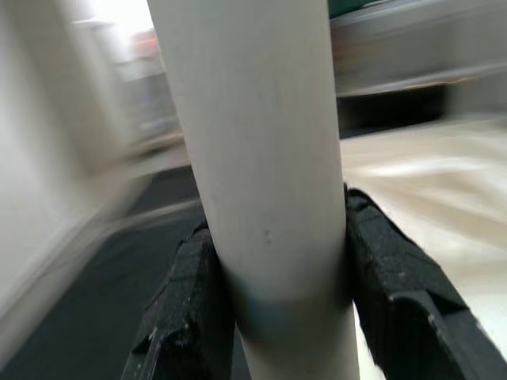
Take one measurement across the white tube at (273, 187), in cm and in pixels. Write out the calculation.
Actual size ≈ 3.1 cm
Opposite edges: (200, 194), (342, 182)
Apparent size = √((342 - 200)² + (194 - 182)²) = 143 px
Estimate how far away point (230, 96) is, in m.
0.059
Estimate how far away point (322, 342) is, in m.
0.078
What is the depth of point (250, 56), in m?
0.057
